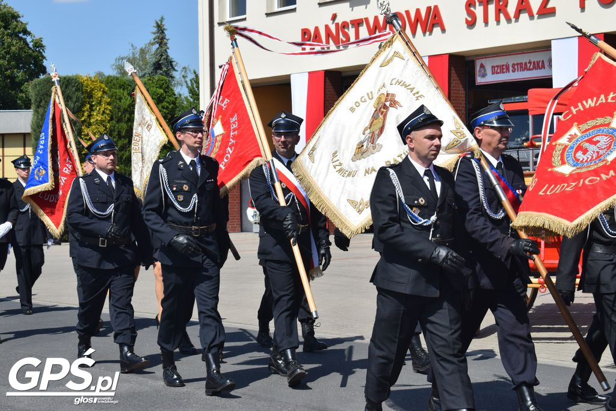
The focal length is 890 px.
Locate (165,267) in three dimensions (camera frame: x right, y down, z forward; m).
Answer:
(-1.11, 0.48, 6.86)

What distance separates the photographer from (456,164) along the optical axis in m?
5.81

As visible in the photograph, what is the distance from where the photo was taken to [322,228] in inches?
299

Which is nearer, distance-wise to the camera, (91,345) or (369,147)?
(369,147)

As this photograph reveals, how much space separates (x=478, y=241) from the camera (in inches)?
216

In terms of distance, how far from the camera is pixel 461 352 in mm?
5195

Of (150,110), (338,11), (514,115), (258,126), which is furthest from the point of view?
(338,11)

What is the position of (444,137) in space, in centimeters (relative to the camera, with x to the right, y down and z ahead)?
(100, -50, 651)

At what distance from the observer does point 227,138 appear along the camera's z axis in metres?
8.31

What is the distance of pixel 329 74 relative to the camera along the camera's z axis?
73.6 ft

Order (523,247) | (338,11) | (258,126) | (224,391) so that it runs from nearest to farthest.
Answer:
(523,247) < (224,391) < (258,126) < (338,11)

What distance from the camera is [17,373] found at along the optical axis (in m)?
7.40

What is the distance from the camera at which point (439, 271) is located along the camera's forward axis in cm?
522

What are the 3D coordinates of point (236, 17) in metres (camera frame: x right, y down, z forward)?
(-2.02, -5.28, 24.95)

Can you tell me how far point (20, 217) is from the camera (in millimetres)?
11750

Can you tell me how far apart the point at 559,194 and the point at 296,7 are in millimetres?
18119

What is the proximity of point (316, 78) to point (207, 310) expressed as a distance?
16395 millimetres

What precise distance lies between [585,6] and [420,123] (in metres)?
13.0

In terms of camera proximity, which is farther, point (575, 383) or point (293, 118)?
point (293, 118)

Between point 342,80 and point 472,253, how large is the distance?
1756cm

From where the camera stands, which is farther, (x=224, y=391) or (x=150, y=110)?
(x=150, y=110)

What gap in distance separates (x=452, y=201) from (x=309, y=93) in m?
17.6

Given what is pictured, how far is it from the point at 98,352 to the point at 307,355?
1993 mm
